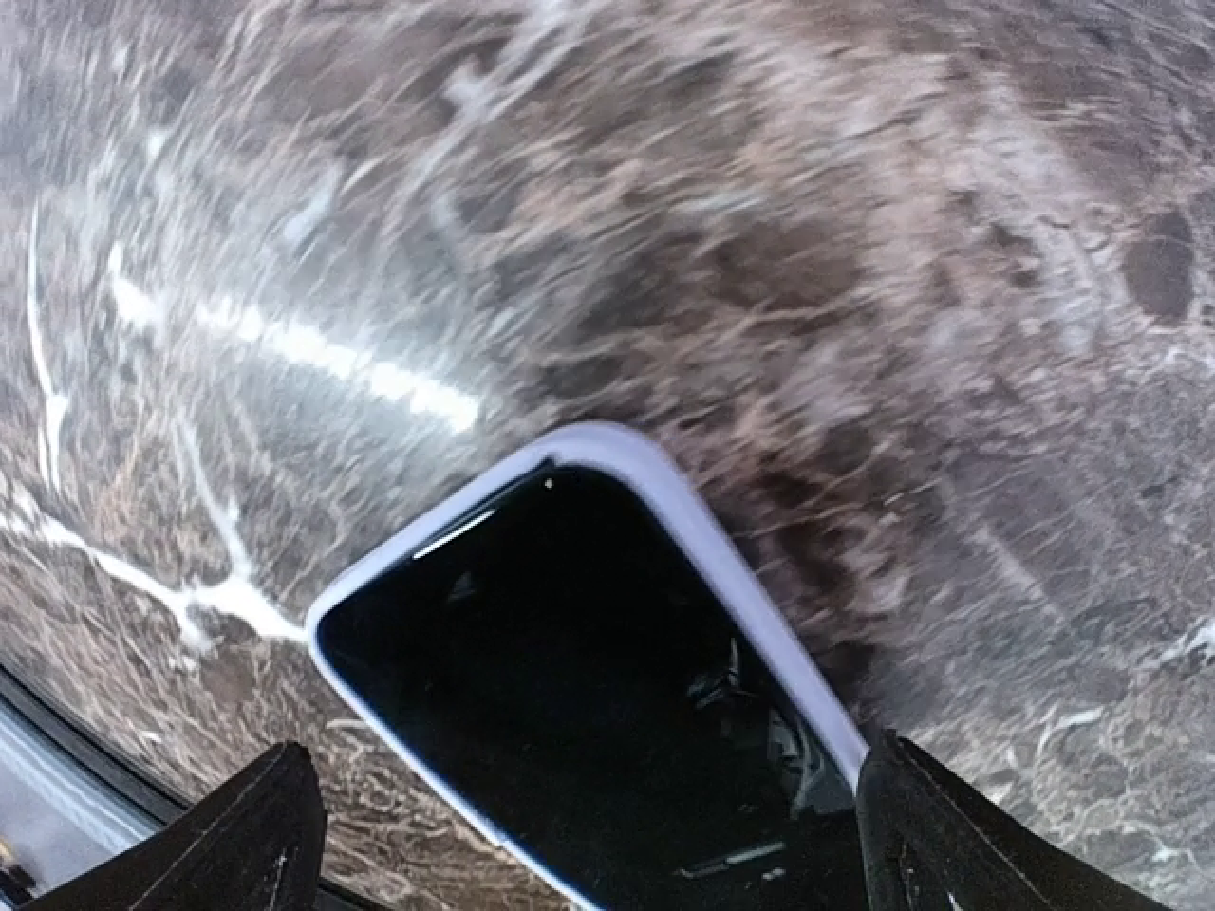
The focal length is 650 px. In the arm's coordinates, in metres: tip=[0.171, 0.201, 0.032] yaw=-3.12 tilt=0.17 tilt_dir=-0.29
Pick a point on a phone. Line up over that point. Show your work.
Phone: pixel (570, 684)
Spot straight below the gripper: (604, 726)
Offset right in the picture ≈ -0.006 m
Offset up in the picture ≈ 0.009 m
Picture right, in the arm's axes = (cos(yaw), sin(yaw)) = (cos(-3.12), sin(-3.12)) = (-1.000, -0.022)
Picture up, in the arm's axes = (-sin(yaw), cos(yaw)) = (0.022, -1.000)
Move = offset right · picture right + offset up · picture up = -0.006 · (-1.000, -0.022) + 0.009 · (0.022, -1.000) = (0.006, -0.009) m
Goal = tip + move = (0.171, 0.201) + (0.006, -0.009) = (0.177, 0.192) m
Distance to move = √(0.006² + (-0.009)²) = 0.011 m
Lined up to begin with (within 0.02 m)? 0.011 < 0.02, so yes
